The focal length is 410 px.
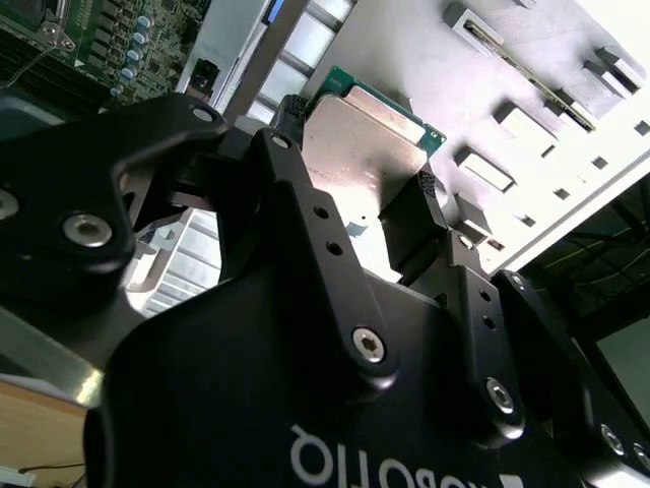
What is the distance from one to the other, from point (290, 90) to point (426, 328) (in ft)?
0.899

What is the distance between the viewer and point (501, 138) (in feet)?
1.129

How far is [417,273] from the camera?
0.432ft

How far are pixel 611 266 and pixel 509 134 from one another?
4.915ft

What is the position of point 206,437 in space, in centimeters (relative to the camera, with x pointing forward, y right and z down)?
(5.3, -1.5, 2.6)

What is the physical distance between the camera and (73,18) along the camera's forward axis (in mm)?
282

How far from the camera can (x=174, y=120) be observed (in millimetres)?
98

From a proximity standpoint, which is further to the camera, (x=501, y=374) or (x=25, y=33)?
(x=25, y=33)

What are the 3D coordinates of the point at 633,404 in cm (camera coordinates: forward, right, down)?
(114.4, 89.3, 46.4)

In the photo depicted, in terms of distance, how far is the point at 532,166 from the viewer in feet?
1.201

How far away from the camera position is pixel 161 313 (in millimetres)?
65

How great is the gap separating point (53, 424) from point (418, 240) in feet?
3.866

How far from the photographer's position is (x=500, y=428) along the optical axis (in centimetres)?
7.2

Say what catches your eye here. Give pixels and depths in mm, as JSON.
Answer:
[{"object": "cpu", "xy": [365, 137], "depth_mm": 146}]

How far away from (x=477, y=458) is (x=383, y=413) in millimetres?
21

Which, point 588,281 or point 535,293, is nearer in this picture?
point 535,293

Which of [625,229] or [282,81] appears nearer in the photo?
[282,81]

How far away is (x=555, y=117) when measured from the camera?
33.0 cm
